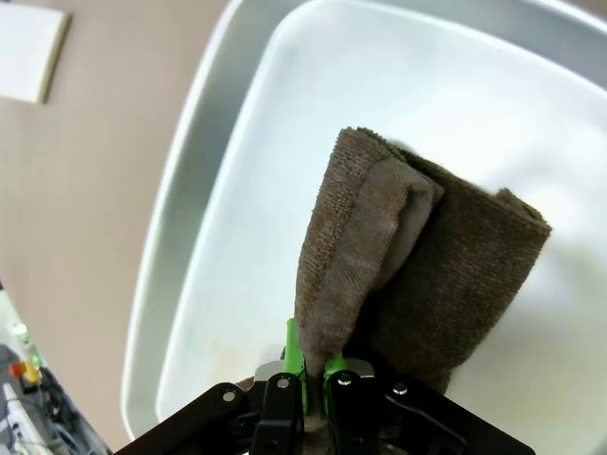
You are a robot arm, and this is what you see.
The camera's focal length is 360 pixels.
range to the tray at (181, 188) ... 181 mm
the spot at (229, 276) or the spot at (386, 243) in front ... The spot at (386, 243)
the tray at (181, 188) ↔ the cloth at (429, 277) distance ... 132 mm
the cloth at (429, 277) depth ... 106 mm
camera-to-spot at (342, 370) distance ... 102 mm
